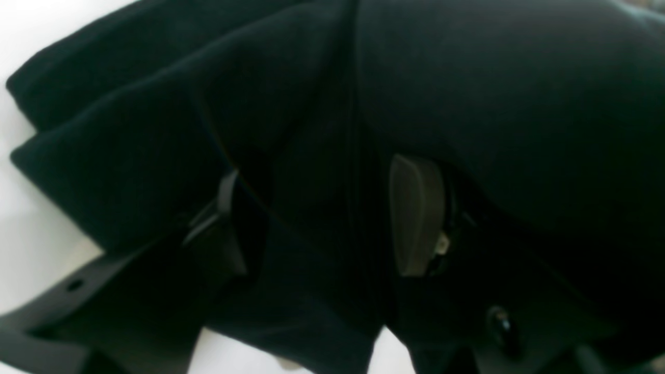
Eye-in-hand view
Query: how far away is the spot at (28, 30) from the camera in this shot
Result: Roughly 8.1 cm.
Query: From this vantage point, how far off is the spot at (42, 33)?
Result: Roughly 8.2 cm.
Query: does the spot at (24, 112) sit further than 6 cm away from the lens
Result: Yes.
